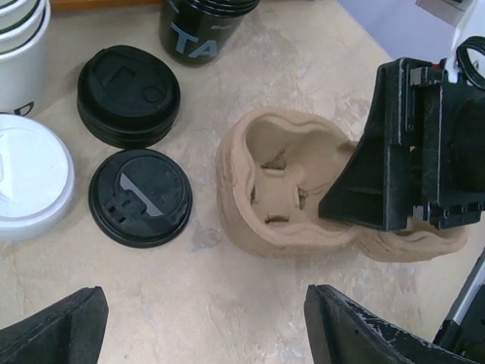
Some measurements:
To make the centring error on the black lid at <141, 187> worse, should the camera be rotated left or right?
Right.
Which side of the white lid at <6, 163>, left or right in the image, would need padding to protect it from a sideways knock against the black-lidded cup?
Right.
If the arm carries something sideways from the black-lidded cup to the white lid at <6, 163>, which direction does it move across the picture, right or left?
Left.
Which vertical rule-of-thirds line is the black lid at <141, 187> nearer to: left or right?
Left.
